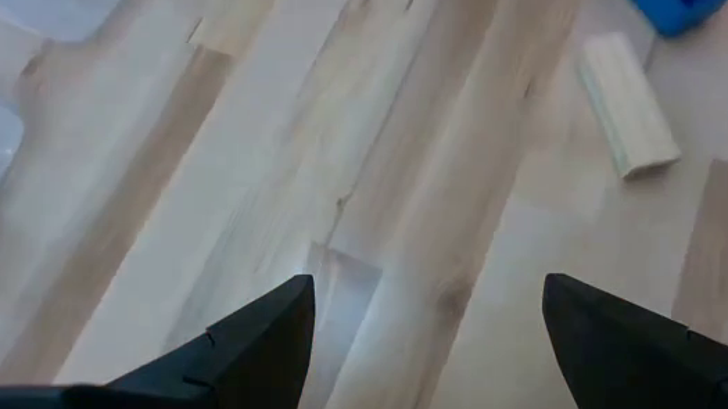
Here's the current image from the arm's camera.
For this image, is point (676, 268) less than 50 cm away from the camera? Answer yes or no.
yes
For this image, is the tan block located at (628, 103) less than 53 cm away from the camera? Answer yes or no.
yes
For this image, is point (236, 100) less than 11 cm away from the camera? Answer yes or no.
no
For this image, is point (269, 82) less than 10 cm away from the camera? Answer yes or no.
no
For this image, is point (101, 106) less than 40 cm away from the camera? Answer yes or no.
yes
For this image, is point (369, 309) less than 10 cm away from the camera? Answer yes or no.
no
